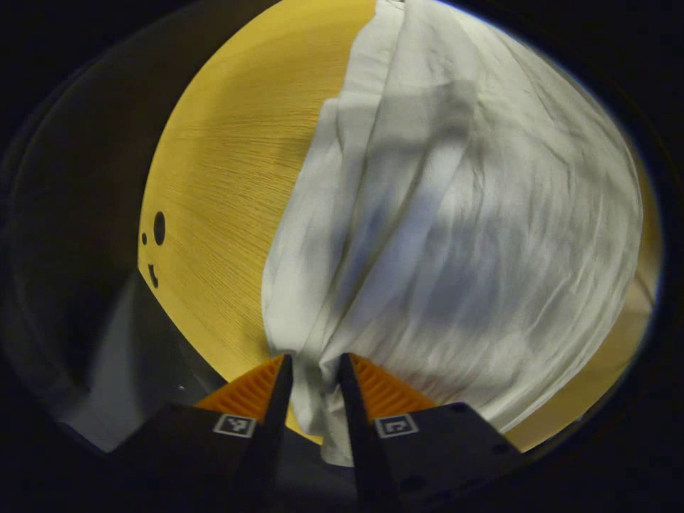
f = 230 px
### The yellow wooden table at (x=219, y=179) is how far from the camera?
around 0.182 m

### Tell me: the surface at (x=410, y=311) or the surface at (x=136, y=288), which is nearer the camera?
the surface at (x=410, y=311)

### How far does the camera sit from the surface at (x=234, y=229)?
around 0.173 m

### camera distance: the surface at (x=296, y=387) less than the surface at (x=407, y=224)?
no

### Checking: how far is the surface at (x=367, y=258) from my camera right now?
around 0.117 m

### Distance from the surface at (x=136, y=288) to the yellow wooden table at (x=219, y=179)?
around 0.386 m

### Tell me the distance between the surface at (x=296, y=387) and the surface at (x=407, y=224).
around 0.145 m

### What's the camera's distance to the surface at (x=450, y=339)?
around 0.099 m

